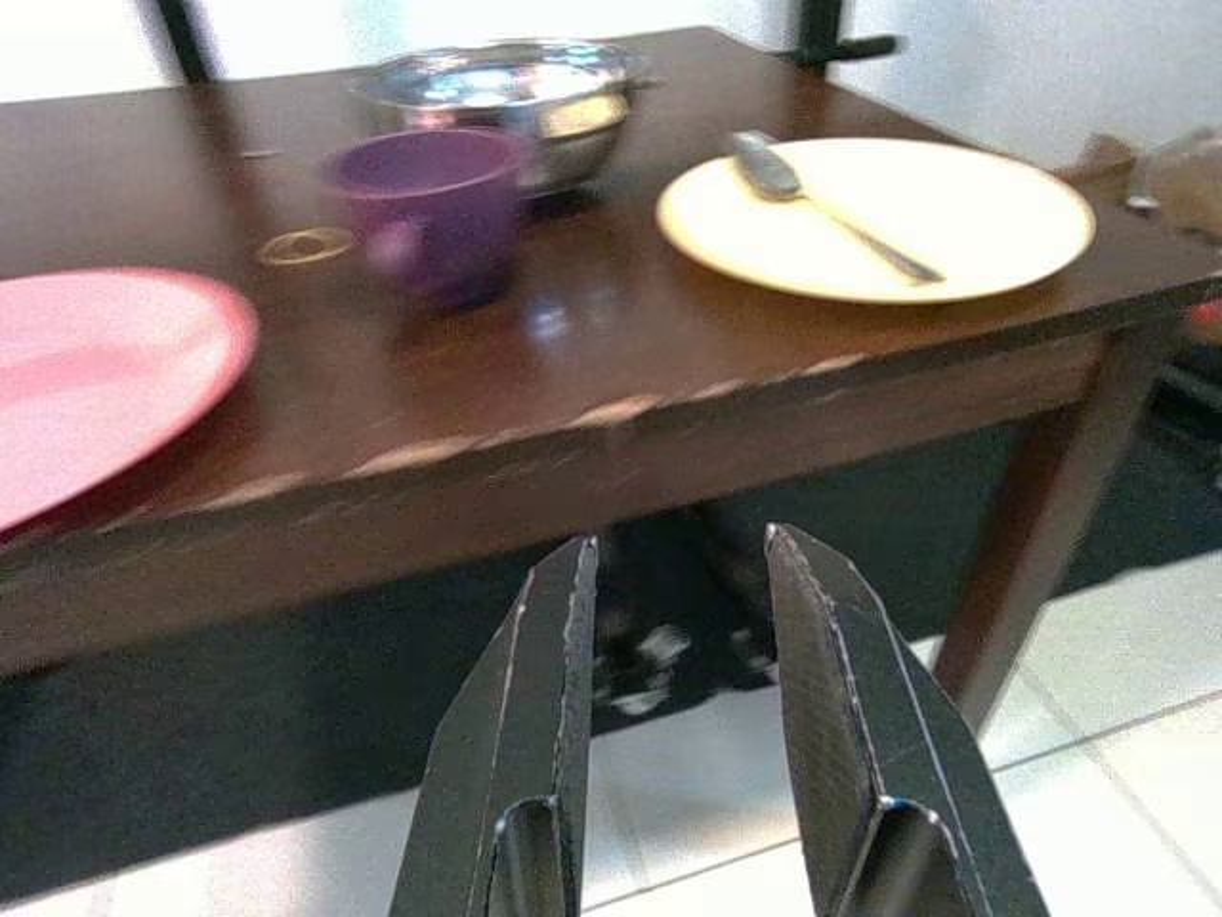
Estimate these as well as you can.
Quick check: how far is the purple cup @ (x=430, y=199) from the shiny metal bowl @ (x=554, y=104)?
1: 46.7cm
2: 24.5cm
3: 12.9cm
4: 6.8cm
3: 12.9cm
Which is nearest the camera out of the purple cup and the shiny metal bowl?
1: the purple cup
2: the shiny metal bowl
1: the purple cup
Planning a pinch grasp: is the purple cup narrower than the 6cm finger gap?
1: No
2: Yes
1: No
